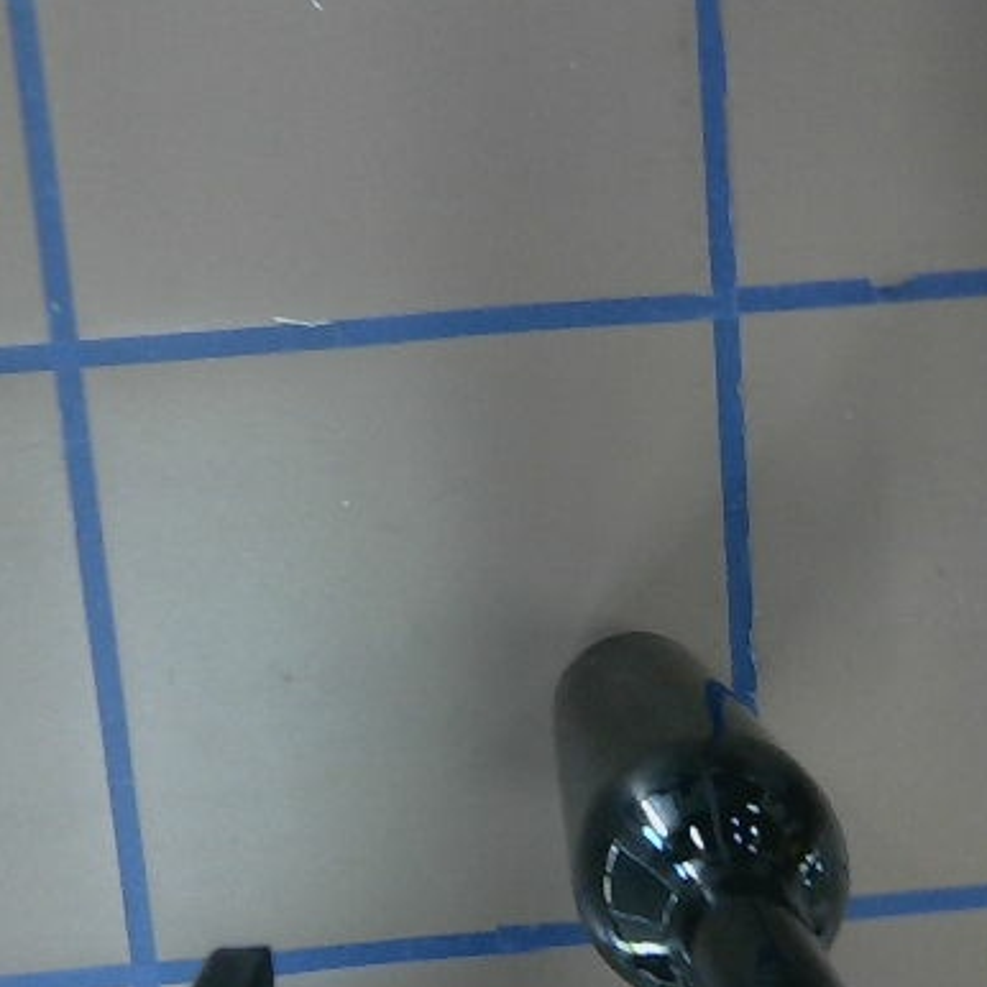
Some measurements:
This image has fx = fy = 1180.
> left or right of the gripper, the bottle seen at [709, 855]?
Right for the bottle seen at [709, 855].
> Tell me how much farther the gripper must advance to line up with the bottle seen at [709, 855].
About 4.7 inches.
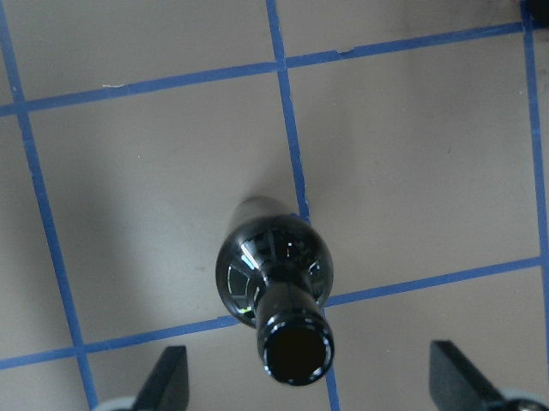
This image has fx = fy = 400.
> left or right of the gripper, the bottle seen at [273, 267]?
Left for the bottle seen at [273, 267].
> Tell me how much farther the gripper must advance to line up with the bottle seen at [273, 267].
About 2.1 inches.
